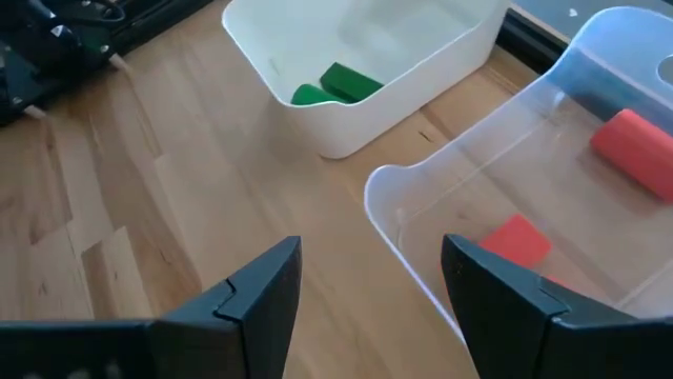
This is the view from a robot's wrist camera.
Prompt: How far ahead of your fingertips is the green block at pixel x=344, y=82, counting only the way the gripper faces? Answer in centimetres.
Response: About 21.1 cm.

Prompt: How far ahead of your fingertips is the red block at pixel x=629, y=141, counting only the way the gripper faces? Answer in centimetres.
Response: About 11.9 cm.

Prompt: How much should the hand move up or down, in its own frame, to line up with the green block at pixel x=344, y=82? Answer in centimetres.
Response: The gripper's vertical error to the green block at pixel x=344, y=82, expressed in its own frame, is 3.9 cm up.

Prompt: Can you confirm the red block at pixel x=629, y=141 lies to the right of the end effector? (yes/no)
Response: Yes

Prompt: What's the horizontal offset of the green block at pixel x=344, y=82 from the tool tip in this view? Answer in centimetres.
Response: Roughly 1.0 cm to the left for the green block at pixel x=344, y=82.

